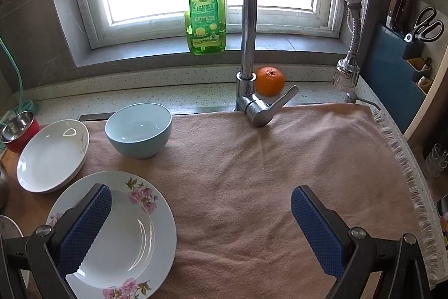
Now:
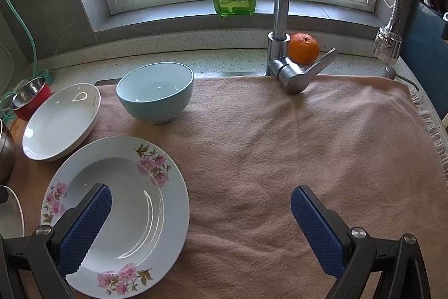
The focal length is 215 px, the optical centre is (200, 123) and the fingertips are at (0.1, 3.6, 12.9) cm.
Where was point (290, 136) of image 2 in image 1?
[257, 164]
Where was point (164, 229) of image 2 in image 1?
[156, 248]
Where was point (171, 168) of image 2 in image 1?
[158, 198]
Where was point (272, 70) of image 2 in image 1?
[240, 105]
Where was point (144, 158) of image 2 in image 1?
[134, 190]
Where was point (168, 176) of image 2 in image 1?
[156, 204]
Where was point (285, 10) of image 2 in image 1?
[251, 53]
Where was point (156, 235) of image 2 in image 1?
[149, 254]
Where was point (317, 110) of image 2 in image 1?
[281, 139]
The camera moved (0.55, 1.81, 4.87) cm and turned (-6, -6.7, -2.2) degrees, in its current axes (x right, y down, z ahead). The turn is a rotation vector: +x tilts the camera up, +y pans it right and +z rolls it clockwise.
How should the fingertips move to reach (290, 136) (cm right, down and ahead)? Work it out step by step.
Same point in image 1: (257, 164)
Lens distortion: small
With the camera's turn undone = (257, 164) rotated by (6, 6.7, 2.2) degrees = (283, 145)
Shift in y = 145 - 136 = 9 px, too small to triangulate
Estimated depth ≈ 26.5 cm
Right of the camera ≈ 11.9 cm
Down from the camera ≈ 1.7 cm
From the fingertips = (right, down, depth) - fingertips = (11.9, 1.7, 26.5) - (0.1, 3.6, 12.9) = (11.8, -1.9, 13.6) cm
If I closed now, would that point be between the fingertips? no
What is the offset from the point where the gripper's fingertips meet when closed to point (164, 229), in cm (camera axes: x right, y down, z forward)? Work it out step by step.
Same point in image 1: (156, 248)
Lens distortion: too large to triangulate
Estimated depth ≈ 19.5 cm
Right of the camera ≈ -3.7 cm
Down from the camera ≈ 10.6 cm
From the fingertips = (right, down, depth) - fingertips = (-3.7, 10.6, 19.5) - (0.1, 3.6, 12.9) = (-3.8, 7.0, 6.6) cm
If I closed now, would that point be between the fingertips? no
